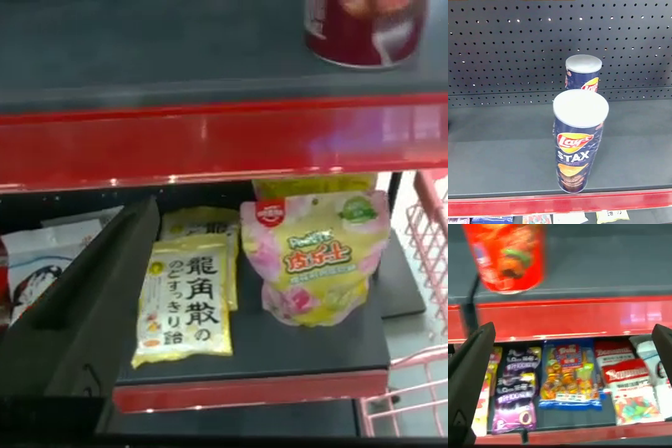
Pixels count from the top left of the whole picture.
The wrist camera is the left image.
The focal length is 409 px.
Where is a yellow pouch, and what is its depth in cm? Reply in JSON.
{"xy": [318, 254], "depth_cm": 48.0}
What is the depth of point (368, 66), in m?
0.21
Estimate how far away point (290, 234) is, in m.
0.47
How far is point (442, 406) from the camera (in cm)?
94.8
